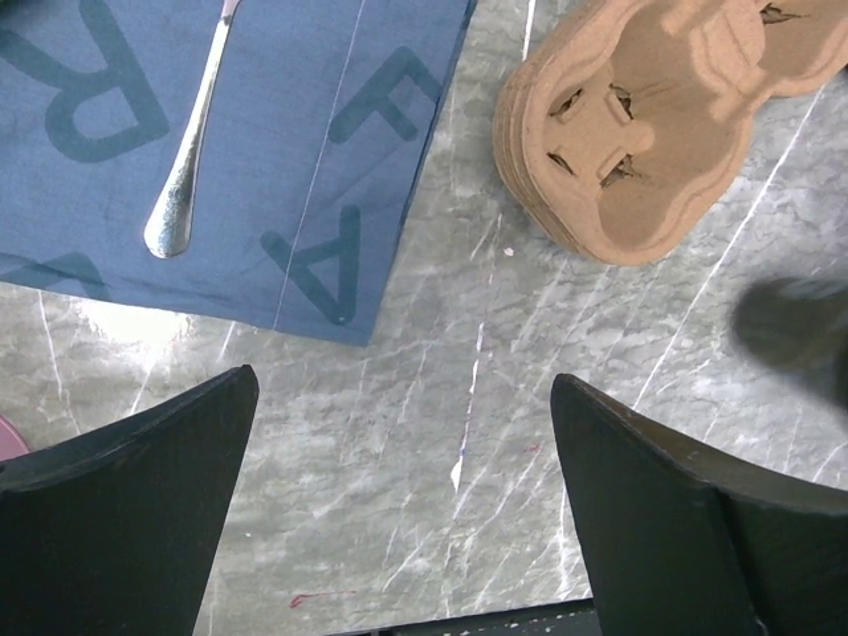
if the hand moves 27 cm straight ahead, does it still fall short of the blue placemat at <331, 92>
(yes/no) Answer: No.
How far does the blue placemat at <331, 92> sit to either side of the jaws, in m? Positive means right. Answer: -0.038
